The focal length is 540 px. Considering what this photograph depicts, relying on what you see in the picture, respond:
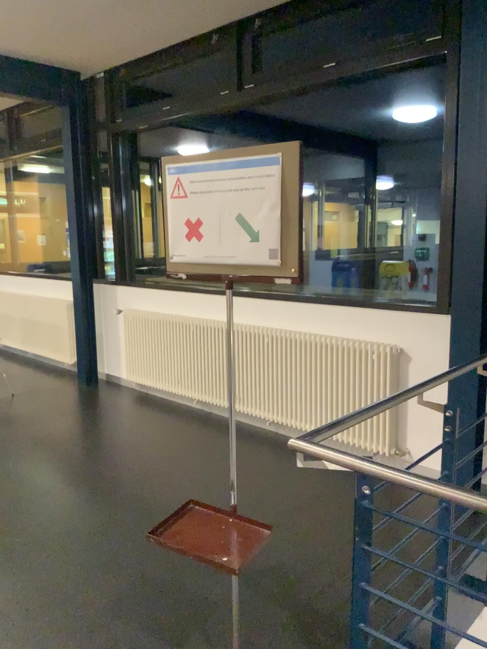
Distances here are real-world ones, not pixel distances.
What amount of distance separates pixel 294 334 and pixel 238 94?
2.00 metres

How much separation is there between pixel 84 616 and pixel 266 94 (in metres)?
3.63

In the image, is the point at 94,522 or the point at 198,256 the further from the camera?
the point at 94,522

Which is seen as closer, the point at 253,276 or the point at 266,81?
the point at 253,276

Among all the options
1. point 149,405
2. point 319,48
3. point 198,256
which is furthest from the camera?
point 149,405

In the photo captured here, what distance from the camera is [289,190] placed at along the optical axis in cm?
145

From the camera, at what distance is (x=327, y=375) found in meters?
3.88

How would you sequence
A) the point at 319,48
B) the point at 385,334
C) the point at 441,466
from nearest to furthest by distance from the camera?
the point at 441,466 < the point at 385,334 < the point at 319,48

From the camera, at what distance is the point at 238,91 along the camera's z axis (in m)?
4.35

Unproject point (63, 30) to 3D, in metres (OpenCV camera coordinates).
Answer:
(-1.35, -2.17, 4.10)

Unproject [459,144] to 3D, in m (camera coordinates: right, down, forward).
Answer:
(1.17, -0.93, 2.93)

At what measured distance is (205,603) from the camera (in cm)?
230

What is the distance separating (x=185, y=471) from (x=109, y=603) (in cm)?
131

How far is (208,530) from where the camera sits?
1674mm

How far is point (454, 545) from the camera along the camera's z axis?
7.42 ft

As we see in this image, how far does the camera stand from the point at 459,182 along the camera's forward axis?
3033 millimetres

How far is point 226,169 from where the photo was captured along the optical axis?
1558 mm

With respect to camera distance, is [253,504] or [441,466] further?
[253,504]

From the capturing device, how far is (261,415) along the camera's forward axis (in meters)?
4.35

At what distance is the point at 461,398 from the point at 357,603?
798mm

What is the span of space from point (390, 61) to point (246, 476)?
281cm

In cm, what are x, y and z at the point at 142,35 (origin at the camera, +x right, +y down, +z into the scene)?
(-81, -229, 439)

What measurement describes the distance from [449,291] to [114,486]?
2400 millimetres
